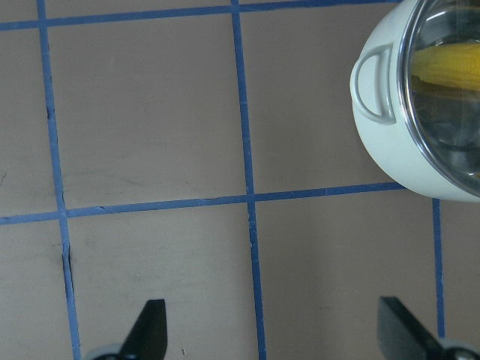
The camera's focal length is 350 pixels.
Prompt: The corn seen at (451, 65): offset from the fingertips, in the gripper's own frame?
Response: right by 7.9 in, up by 6.1 in, forward by 8.2 in

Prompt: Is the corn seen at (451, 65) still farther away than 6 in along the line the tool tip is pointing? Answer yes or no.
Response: yes

